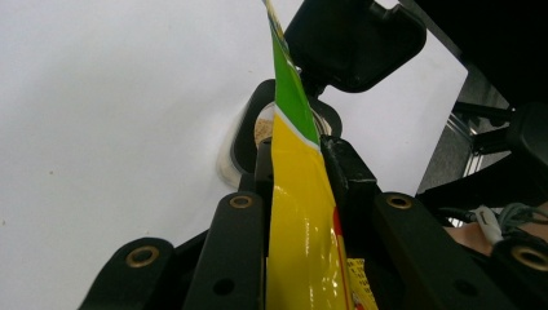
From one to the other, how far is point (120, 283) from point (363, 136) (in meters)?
0.305

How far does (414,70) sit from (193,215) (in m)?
0.327

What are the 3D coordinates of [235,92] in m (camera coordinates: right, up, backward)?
(-0.038, 0.063, -0.280)

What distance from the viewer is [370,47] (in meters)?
0.171

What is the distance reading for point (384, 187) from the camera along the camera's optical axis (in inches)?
12.63

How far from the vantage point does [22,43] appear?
0.734 feet

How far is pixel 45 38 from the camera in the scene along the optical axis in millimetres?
230

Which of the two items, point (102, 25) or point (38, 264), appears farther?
point (102, 25)

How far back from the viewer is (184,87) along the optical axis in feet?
0.862

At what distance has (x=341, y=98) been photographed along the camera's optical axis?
1.056 ft

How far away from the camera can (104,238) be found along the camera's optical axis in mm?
220

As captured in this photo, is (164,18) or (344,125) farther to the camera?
(344,125)

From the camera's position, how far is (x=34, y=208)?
0.208 meters

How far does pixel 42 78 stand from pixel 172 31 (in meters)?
0.115

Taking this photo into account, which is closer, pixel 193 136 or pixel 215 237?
pixel 215 237

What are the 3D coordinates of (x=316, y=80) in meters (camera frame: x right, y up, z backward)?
(0.032, 0.056, -0.211)

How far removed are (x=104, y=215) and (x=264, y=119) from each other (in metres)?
0.150
